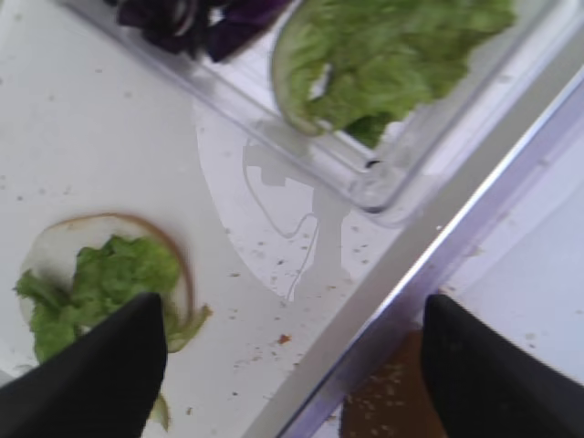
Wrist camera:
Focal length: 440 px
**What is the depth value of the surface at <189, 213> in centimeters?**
about 24.3 cm

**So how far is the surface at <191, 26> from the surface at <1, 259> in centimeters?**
about 17.6 cm

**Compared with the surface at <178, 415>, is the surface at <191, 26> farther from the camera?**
no

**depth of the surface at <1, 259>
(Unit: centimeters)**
about 26.0 cm

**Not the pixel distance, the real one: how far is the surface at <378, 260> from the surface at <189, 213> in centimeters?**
about 10.6 cm

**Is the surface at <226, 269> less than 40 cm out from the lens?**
yes

